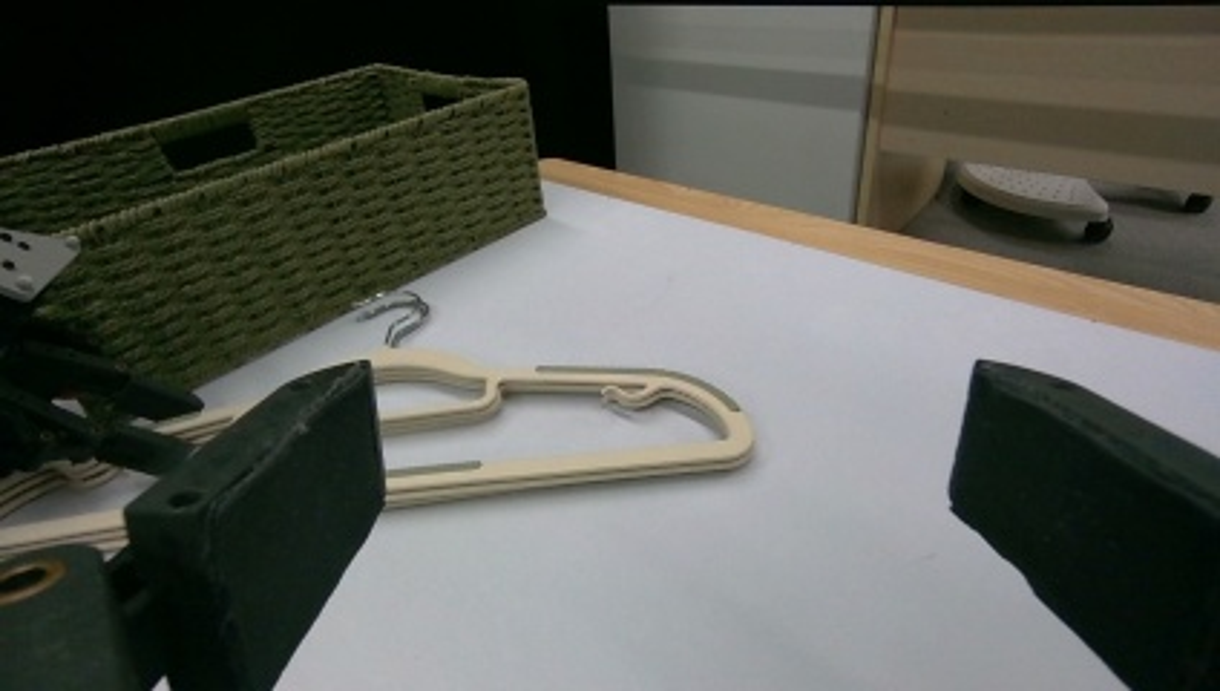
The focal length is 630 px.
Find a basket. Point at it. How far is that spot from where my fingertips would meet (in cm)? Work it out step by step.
Where the fingertips would meet: pixel (658, 381), depth ≈ 11.2 cm
Basket: pixel (257, 208), depth ≈ 40.7 cm
Ahead = object depth − fingertip depth = 40.7 − 11.2 = 29.5 cm
Right of the fingertips ≈ -23.9 cm
Down from the fingertips ≈ -9.5 cm
Total distance = √(ahead² + right² + down²) = √(29.5² + (-23.9)² + (-9.5)²) = 39.1 cm
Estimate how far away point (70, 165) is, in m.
0.523
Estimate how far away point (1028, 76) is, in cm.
118.4
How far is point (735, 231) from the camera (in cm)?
52.1
